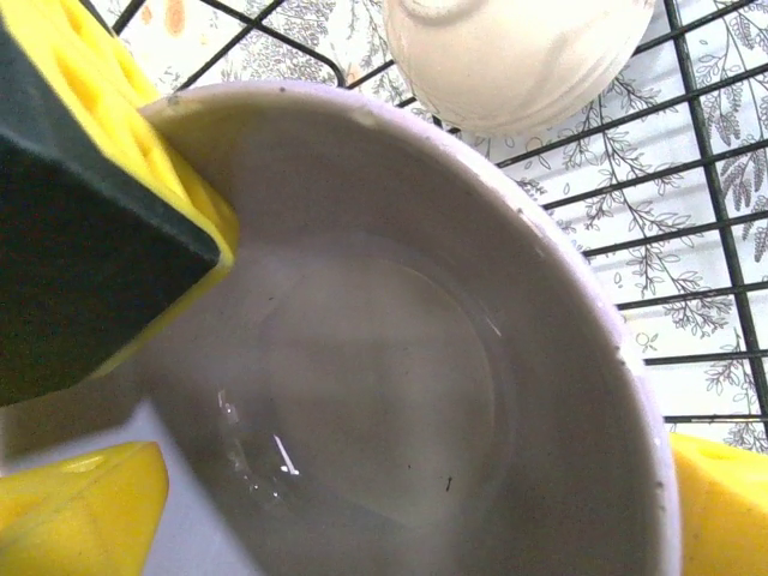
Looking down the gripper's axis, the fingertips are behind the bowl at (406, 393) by 0.027 meters.
